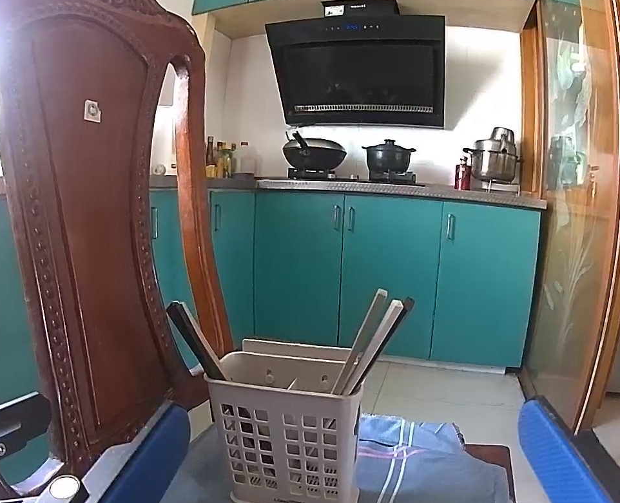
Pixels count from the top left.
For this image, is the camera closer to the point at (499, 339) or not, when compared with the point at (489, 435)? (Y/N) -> N
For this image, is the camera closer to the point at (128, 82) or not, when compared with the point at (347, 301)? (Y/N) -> Y
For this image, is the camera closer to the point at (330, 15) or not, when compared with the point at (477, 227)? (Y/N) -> N
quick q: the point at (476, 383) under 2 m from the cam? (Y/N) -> Y
